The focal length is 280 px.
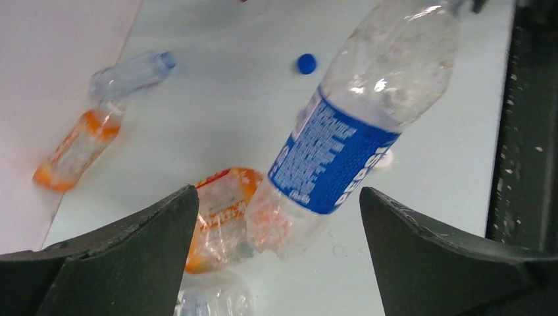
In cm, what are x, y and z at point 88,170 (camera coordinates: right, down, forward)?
(-38.1, 2.4, 55.4)

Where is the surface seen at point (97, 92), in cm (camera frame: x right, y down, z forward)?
(-36.5, -13.1, 55.7)

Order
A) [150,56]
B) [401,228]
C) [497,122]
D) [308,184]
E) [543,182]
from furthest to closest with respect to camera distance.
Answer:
[150,56]
[497,122]
[543,182]
[308,184]
[401,228]

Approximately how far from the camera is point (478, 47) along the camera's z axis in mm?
359

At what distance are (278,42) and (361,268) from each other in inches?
14.51

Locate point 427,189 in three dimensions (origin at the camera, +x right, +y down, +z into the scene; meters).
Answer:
(0.175, 0.036, 0.336)

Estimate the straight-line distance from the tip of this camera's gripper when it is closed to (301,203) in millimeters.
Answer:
53

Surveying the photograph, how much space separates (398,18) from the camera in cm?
14.3

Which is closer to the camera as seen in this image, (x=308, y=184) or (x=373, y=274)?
(x=308, y=184)

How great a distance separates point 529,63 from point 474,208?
186 mm

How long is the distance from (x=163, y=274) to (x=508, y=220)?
13.62 inches

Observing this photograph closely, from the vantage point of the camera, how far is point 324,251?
35.7cm

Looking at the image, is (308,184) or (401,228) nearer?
(401,228)

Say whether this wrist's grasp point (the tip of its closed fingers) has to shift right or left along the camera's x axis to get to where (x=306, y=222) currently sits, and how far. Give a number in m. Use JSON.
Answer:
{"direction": "right", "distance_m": 0.021}

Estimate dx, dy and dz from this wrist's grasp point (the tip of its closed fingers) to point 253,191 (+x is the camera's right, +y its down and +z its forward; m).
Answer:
(-0.033, 0.026, 0.220)

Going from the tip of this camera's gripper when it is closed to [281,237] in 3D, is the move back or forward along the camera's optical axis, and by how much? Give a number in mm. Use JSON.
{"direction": "forward", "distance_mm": 66}

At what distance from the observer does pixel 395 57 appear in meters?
0.145

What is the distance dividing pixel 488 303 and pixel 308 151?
0.423ft

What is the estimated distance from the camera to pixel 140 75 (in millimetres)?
524

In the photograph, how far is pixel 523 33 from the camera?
343mm

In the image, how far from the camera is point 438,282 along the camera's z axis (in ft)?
0.242

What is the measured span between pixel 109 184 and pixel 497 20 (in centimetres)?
65.9

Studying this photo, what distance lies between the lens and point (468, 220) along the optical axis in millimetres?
312

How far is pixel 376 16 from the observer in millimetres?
153

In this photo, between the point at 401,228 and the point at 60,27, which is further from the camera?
the point at 60,27

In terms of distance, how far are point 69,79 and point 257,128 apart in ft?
1.365

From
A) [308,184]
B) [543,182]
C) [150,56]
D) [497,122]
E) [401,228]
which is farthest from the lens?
[150,56]
